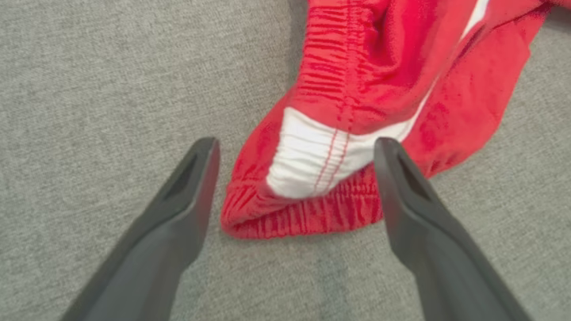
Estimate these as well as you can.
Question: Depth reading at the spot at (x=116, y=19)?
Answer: ~160 millimeters.

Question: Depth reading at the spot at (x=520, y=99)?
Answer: ~191 millimeters.

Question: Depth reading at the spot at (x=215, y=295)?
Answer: ~137 millimeters.

